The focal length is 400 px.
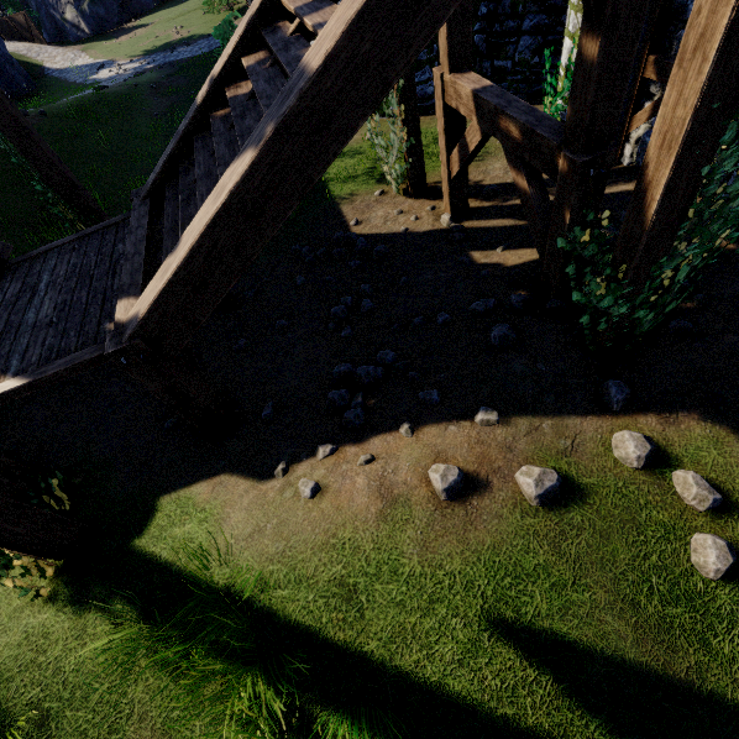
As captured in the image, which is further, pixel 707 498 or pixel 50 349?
pixel 50 349

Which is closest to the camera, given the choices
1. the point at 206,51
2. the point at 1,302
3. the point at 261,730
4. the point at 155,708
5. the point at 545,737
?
the point at 545,737

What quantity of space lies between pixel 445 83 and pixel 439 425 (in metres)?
5.23

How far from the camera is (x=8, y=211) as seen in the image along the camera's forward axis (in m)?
10.1

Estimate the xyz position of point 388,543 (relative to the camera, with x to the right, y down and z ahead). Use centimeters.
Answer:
(16, 145, 331)

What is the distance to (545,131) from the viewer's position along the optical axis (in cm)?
431

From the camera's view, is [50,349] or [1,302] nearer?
[50,349]

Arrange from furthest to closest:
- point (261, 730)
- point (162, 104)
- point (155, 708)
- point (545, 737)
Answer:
point (162, 104)
point (155, 708)
point (261, 730)
point (545, 737)

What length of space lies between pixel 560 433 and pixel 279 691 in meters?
3.19

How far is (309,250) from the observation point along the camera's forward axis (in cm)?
831

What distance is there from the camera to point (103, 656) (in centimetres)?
297

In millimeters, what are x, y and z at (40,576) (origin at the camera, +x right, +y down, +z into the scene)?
(-3312, 2080, 3911)

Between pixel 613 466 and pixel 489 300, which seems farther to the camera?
pixel 489 300

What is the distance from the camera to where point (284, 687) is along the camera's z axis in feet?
9.31

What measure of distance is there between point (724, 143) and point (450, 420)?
2.89m

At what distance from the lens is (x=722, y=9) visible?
2.07 m

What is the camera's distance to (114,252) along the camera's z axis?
527 centimetres

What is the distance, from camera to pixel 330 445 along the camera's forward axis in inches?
164

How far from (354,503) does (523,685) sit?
68.3 inches

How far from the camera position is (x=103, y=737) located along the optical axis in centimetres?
312

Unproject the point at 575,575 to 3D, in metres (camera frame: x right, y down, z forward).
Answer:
(1.57, 1.57, 3.07)

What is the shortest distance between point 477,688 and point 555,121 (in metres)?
5.33

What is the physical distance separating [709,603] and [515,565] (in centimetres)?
140
